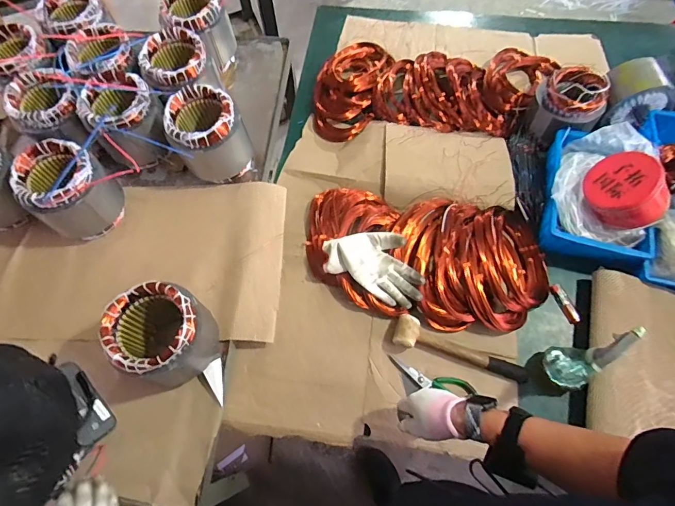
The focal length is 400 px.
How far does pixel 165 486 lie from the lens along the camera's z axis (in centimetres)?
68.6

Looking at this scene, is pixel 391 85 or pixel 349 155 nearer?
pixel 349 155

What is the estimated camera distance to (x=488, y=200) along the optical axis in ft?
3.020

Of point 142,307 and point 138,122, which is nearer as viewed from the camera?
point 142,307

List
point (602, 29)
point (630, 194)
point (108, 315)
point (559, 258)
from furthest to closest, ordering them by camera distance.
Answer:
point (602, 29) → point (559, 258) → point (630, 194) → point (108, 315)

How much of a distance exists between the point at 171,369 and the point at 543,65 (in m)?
1.228

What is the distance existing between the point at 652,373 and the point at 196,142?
98.0 centimetres

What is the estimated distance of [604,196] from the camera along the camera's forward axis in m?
0.840

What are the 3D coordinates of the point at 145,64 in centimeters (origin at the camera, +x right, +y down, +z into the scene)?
(-41.8, -41.1, 88.2)

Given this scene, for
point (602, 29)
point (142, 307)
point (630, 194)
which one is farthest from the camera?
point (602, 29)

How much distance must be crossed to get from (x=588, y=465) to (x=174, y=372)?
0.589 meters

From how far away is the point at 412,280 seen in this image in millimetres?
818

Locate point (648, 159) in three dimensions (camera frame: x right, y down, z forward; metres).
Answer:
(0.625, -0.188, 0.813)

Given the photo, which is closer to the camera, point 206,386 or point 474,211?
point 206,386

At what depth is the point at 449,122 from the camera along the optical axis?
41.34 inches

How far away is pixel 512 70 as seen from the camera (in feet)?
3.703

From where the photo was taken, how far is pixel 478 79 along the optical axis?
1105 mm

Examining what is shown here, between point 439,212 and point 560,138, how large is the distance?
0.339 m

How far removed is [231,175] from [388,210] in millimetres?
368

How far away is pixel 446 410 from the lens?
1.982 ft

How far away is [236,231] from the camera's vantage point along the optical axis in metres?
0.877

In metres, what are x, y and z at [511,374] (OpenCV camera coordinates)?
(0.337, 0.236, 0.781)

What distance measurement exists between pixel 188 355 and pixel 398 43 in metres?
1.056
